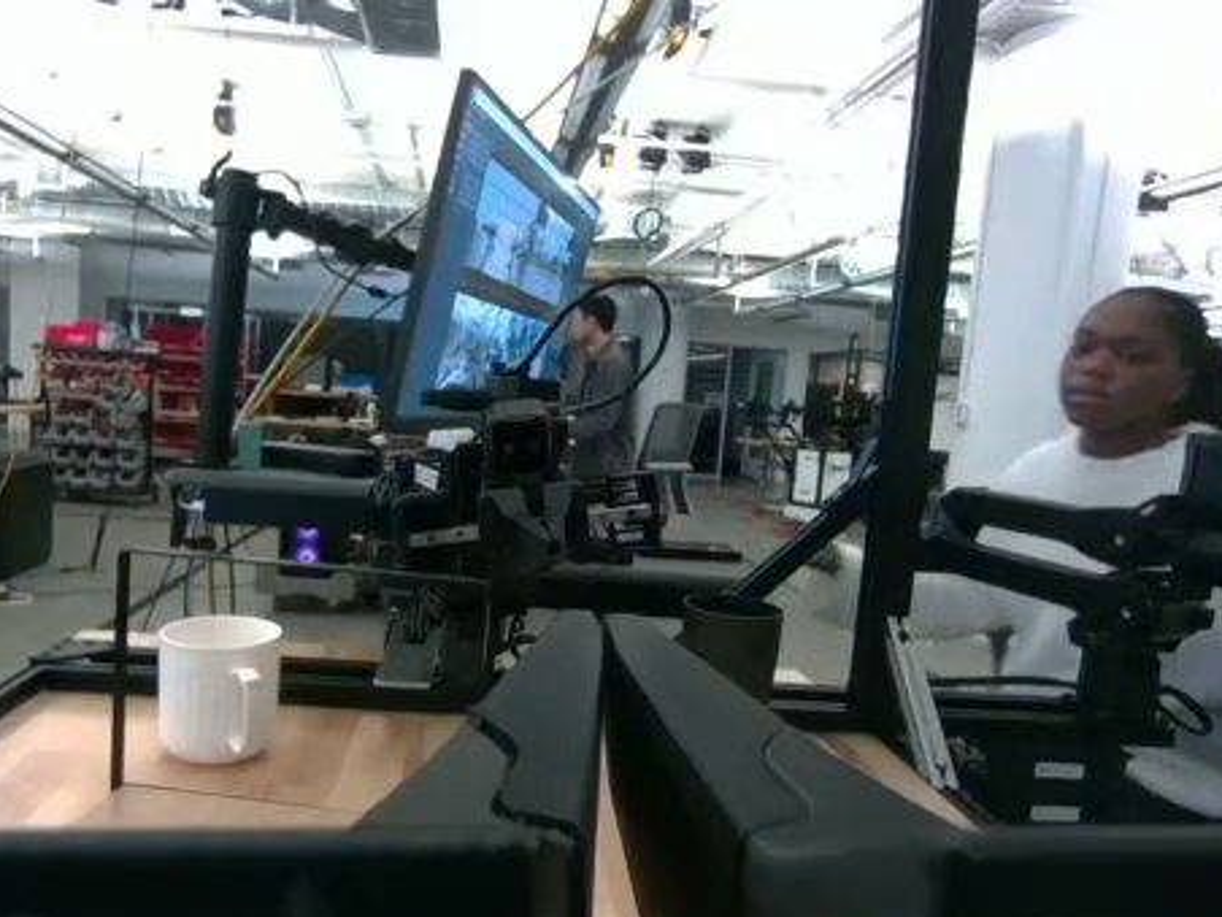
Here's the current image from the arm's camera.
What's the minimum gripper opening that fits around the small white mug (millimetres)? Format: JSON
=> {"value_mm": 82}
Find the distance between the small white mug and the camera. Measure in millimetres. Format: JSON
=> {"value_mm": 607}
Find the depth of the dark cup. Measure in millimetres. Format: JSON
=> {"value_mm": 664}
